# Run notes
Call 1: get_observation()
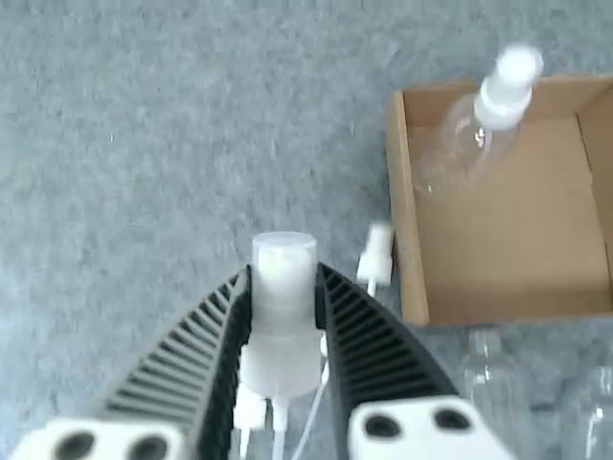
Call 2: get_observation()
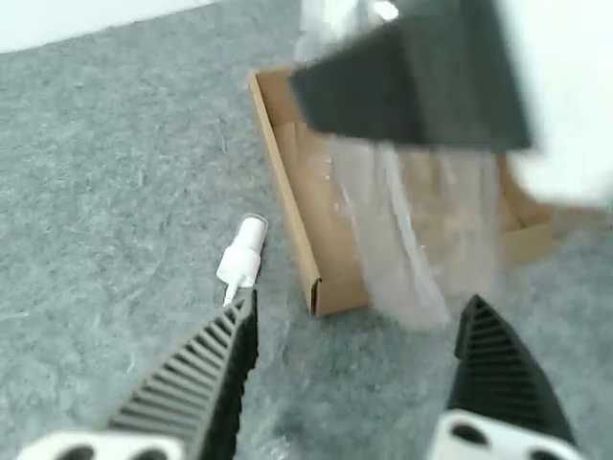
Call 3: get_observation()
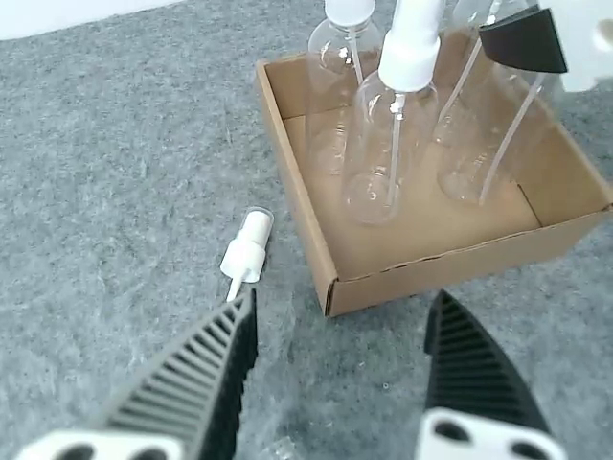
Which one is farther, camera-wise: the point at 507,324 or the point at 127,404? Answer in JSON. {"estimate": "point at 507,324"}
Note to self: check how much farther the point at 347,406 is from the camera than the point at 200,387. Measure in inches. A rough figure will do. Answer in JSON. {"estimate_in": 6}
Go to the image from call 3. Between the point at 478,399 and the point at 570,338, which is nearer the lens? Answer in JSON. {"estimate": "point at 478,399"}
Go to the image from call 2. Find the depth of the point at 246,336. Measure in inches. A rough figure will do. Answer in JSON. {"estimate_in": 4}
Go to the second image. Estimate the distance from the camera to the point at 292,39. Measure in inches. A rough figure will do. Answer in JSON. {"estimate_in": 18}
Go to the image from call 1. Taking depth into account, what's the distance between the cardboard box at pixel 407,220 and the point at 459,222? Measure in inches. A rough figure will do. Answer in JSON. {"estimate_in": 3}
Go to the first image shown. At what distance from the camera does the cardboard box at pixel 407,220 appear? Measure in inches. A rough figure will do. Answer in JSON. {"estimate_in": 12}
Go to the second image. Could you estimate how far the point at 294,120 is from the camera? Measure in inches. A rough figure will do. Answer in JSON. {"estimate_in": 15}
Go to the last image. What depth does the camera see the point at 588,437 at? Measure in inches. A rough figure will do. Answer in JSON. {"estimate_in": 9}
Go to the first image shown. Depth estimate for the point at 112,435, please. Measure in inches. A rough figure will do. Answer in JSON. {"estimate_in": 3}
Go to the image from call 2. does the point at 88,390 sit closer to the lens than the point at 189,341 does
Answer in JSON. {"estimate": false}
